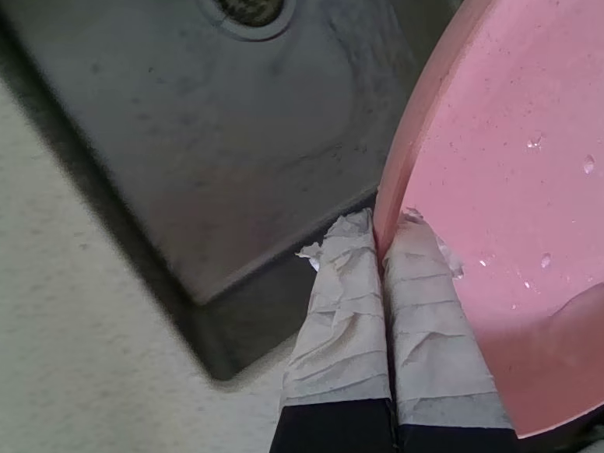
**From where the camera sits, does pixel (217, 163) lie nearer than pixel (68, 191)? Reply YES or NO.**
NO

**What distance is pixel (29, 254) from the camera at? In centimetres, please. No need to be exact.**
32

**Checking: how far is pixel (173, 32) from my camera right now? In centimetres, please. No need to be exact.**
56

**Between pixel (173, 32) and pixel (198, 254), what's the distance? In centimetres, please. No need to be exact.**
24

